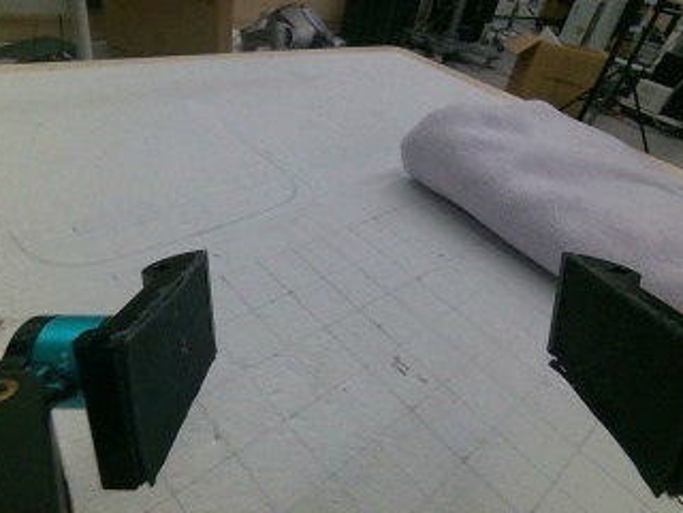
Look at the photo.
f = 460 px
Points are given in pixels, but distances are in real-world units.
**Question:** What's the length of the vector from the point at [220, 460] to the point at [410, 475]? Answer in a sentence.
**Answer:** distance from the point at [220, 460] to the point at [410, 475] is roughly 5.9 centimeters

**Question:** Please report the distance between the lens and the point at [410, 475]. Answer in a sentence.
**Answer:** From the lens, the point at [410, 475] is about 14.5 centimeters away.

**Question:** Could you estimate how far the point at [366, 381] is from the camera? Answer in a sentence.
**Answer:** The z-distance from the camera to the point at [366, 381] is 17.0 centimeters.

